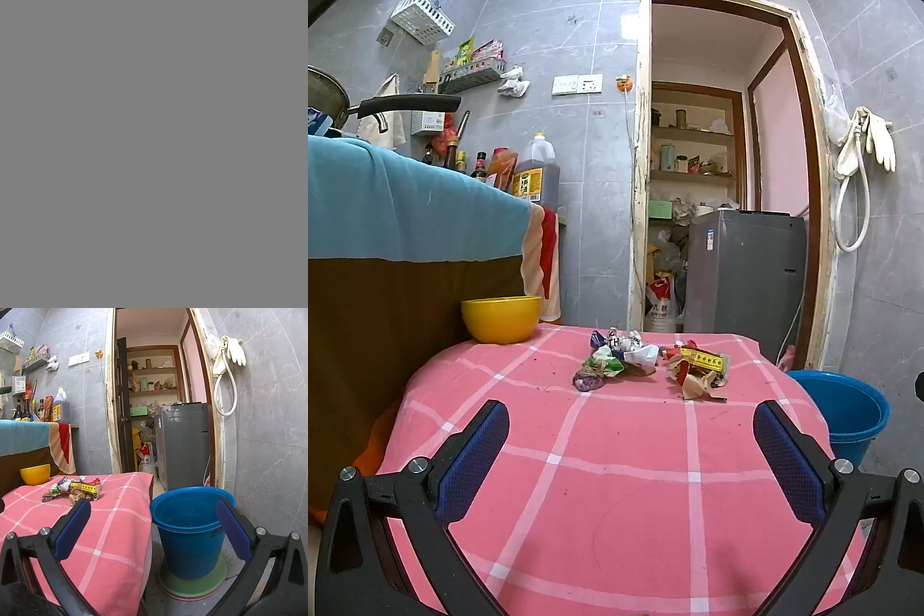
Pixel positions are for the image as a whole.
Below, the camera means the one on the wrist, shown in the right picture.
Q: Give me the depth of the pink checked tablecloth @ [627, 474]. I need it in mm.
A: Roughly 183 mm
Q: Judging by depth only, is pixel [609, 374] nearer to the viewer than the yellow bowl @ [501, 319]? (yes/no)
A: Yes
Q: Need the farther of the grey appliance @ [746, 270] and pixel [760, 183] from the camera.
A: Pixel [760, 183]
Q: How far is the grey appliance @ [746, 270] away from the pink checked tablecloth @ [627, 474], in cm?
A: Roughly 123.5 cm
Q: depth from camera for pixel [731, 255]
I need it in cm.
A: Roughly 121.9 cm
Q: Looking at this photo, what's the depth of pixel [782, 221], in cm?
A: Roughly 118.9 cm
